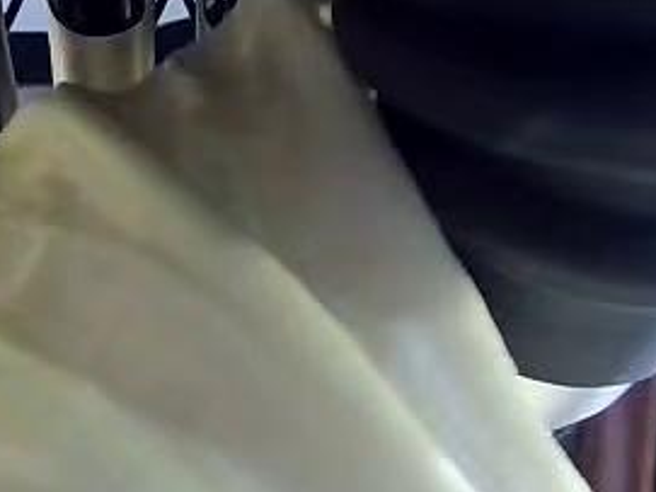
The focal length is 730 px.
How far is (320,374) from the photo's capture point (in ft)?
0.228

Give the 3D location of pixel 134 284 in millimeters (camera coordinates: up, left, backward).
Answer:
(-4, 20, -74)

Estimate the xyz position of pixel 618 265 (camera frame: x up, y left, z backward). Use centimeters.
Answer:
(-0.2, -2.9, -7.6)

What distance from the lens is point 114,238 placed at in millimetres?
75

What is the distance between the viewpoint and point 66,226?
7.7 cm

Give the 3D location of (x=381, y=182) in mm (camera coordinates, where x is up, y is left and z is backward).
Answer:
(6, -5, -74)

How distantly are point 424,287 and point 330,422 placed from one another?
1.6 centimetres

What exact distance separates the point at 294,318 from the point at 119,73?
0.060 m

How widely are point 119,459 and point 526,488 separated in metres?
0.038

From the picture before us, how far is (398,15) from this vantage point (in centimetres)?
6.4

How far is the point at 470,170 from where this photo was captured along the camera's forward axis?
74mm

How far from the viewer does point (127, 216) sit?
0.076m

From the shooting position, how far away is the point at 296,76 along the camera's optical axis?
7.8cm

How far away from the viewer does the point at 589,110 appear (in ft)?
0.200

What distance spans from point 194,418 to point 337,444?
0.047ft

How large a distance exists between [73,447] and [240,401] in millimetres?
16

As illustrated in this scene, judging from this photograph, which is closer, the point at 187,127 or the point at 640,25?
the point at 640,25

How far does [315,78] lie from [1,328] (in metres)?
0.041

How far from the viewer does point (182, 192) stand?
0.076 metres
